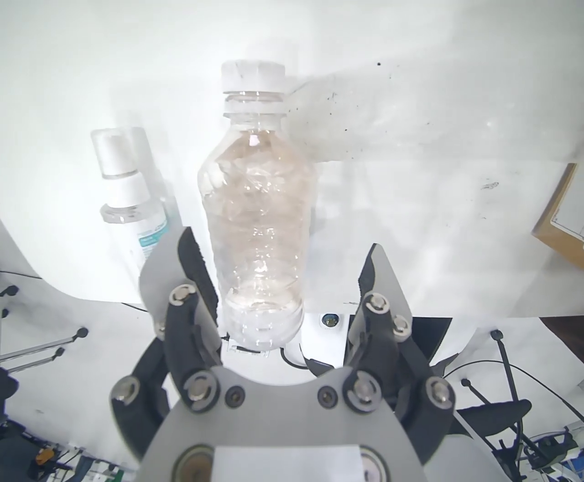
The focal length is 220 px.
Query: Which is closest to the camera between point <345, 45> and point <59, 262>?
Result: point <345, 45>
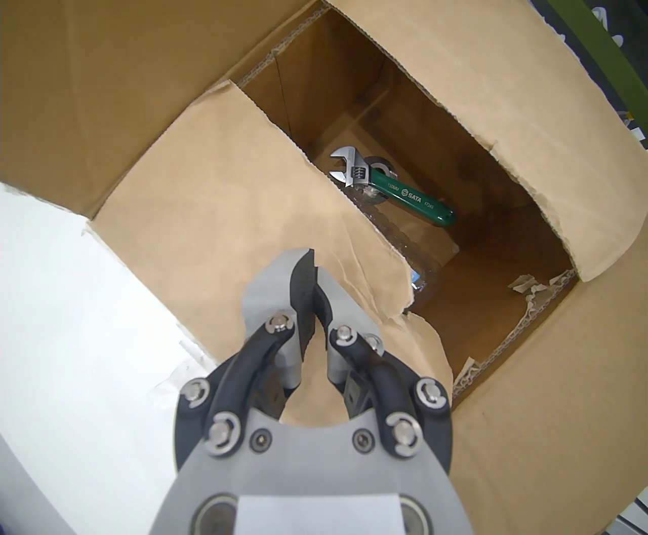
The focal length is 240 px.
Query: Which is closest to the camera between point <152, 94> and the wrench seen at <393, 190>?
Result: point <152, 94>
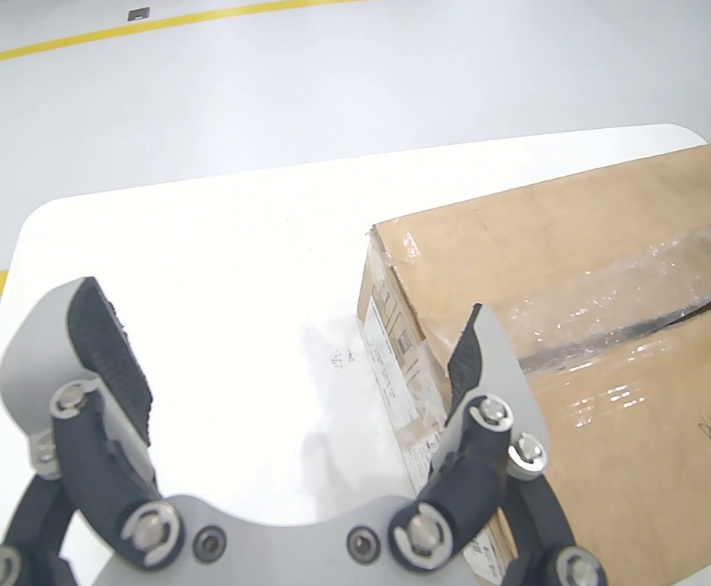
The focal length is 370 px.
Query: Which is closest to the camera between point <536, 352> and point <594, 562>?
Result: point <594, 562>
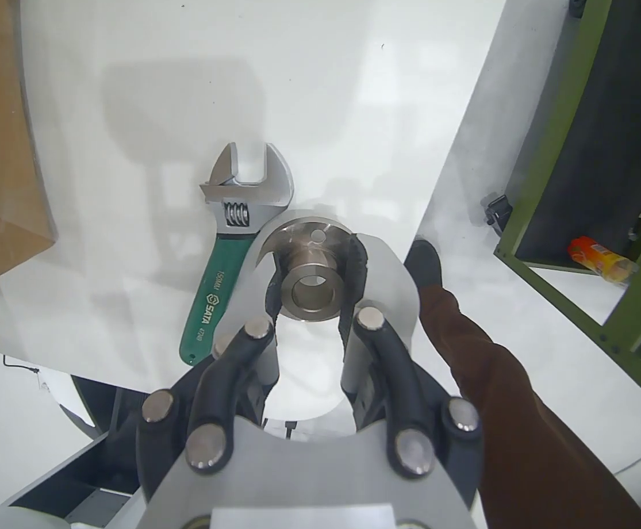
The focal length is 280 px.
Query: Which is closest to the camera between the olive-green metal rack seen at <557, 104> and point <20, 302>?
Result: point <20, 302>
